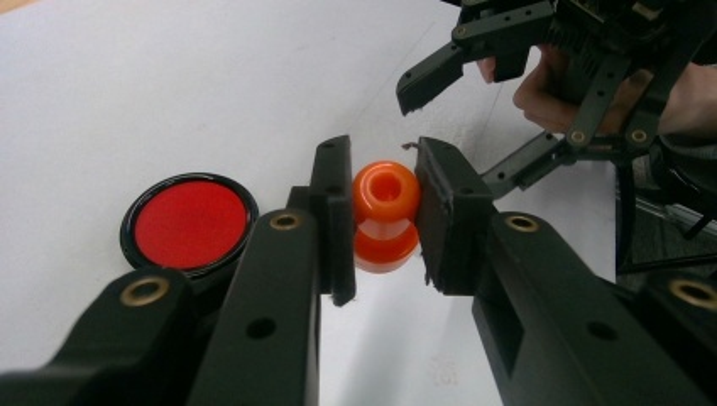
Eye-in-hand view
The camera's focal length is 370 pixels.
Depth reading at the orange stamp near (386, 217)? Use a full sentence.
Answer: Along the camera's viewing axis, the orange stamp near (386, 217) is 10.4cm out.
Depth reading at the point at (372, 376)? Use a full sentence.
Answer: Along the camera's viewing axis, the point at (372, 376) is 17.2cm out.
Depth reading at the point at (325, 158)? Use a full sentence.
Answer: Along the camera's viewing axis, the point at (325, 158) is 10.1cm out.
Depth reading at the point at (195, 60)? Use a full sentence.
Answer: Along the camera's viewing axis, the point at (195, 60) is 29.6cm out.
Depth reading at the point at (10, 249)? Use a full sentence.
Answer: Along the camera's viewing axis, the point at (10, 249) is 18.2cm out.
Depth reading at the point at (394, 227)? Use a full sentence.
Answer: Along the camera's viewing axis, the point at (394, 227) is 10.7cm out.
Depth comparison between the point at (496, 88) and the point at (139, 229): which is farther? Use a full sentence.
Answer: For the point at (496, 88) versus the point at (139, 229), the deeper object is the point at (496, 88).
